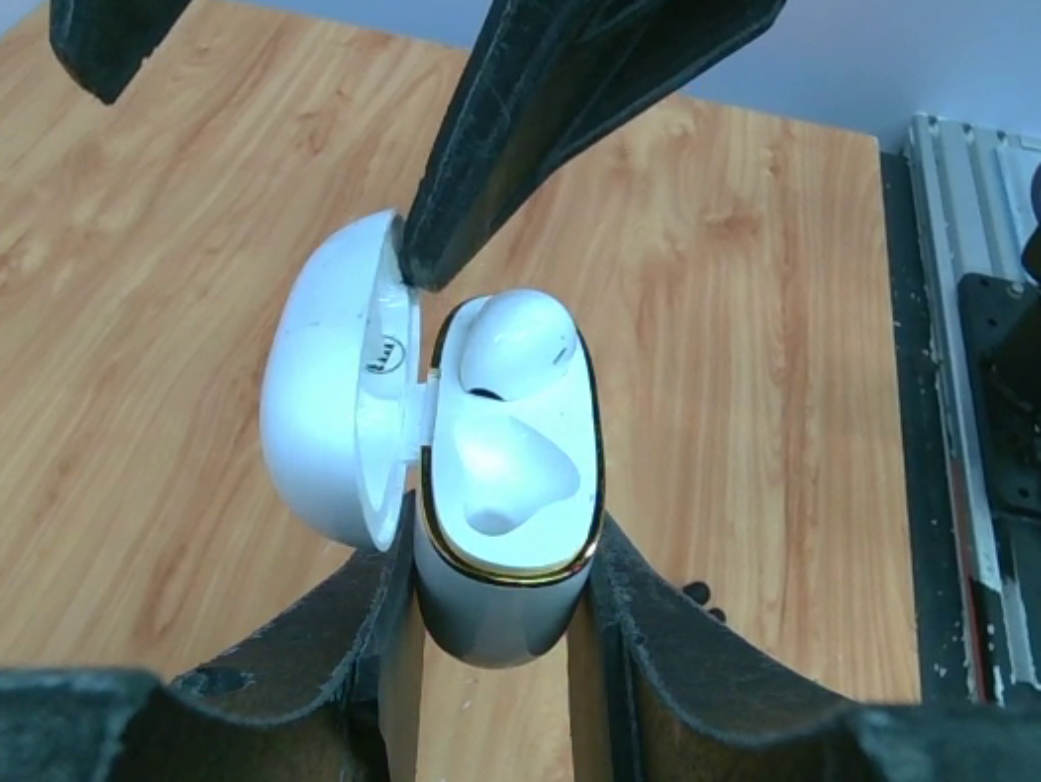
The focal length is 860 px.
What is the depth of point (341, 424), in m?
0.091
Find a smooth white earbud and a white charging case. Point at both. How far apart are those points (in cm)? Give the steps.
Smooth white earbud: pixel (521, 335), depth ≈ 11.3 cm
White charging case: pixel (357, 420), depth ≈ 9.3 cm
Offset in the image plane ≈ 2.1 cm
Depth offset = 11.3 − 9.3 = 2.0 cm
Total distance = √(offset in the image plane² + depth offset²) = √(2.1² + 2.0²) = 2.9 cm
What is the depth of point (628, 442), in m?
0.487
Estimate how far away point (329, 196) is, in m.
0.593
